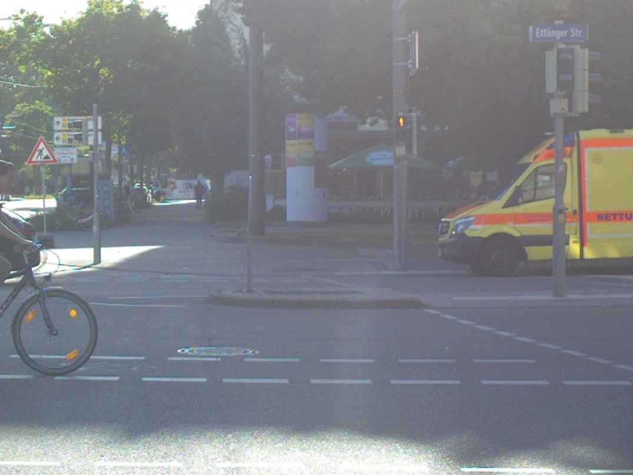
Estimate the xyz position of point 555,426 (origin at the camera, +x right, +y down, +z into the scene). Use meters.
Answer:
(1.63, 1.28, 13.89)

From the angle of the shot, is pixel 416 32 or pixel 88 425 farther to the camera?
pixel 416 32

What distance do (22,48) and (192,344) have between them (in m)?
60.3

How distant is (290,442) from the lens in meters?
12.6

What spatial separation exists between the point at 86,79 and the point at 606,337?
59.8 meters

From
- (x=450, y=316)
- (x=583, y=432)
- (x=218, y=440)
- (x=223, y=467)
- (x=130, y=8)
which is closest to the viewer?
(x=223, y=467)

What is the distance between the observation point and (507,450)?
12.4 meters

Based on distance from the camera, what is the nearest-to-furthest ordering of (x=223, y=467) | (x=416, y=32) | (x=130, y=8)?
(x=223, y=467) < (x=416, y=32) < (x=130, y=8)

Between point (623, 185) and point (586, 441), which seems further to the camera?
point (623, 185)

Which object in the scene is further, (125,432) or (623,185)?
(623,185)

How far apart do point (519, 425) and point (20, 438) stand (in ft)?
11.4

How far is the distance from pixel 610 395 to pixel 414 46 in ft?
83.0

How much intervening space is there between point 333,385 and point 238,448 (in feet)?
13.5

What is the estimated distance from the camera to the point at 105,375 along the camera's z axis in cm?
1676

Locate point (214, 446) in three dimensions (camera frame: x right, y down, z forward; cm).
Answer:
(-63, 129, 1250)

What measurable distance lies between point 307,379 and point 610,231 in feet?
70.6

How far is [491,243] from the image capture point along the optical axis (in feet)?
123

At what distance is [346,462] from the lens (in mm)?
11830

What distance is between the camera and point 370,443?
12.7 m

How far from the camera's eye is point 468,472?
11536 mm

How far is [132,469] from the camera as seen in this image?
37.1ft

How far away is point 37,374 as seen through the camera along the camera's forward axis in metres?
16.5

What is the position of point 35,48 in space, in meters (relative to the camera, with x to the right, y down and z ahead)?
(-10.96, -7.33, 78.20)
